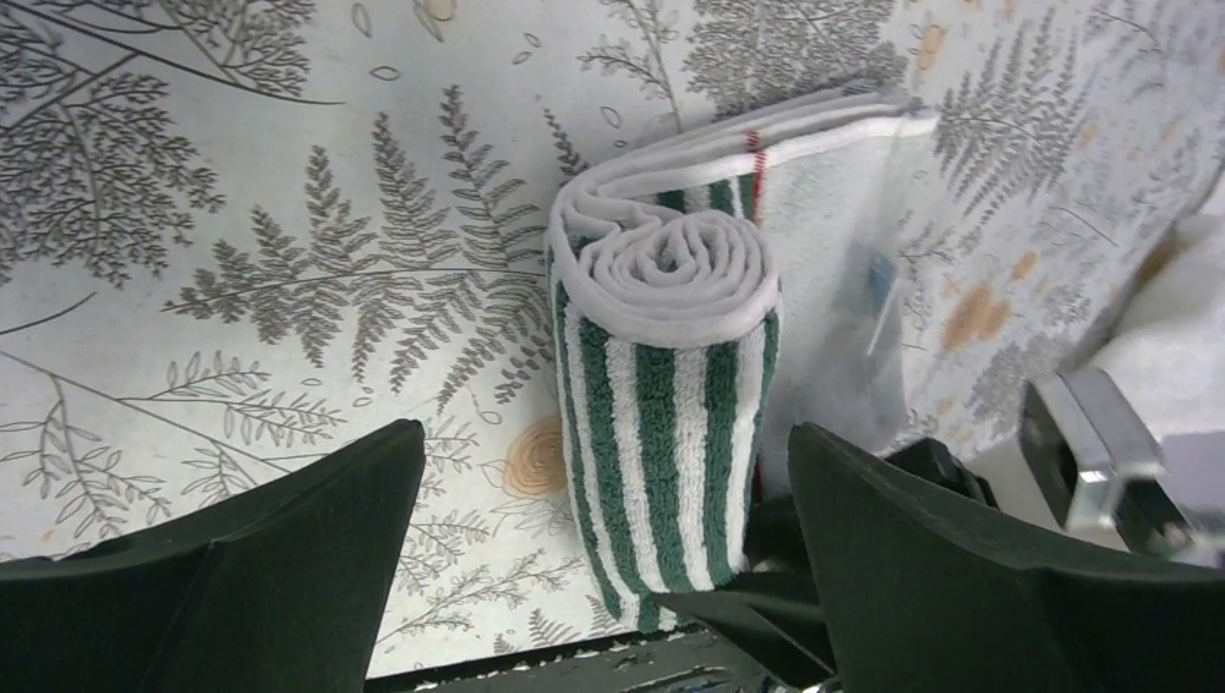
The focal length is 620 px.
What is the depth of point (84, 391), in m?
0.150
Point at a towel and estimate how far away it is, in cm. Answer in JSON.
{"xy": [712, 220], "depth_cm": 18.1}
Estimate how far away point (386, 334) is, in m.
0.185
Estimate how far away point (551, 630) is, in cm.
30.7
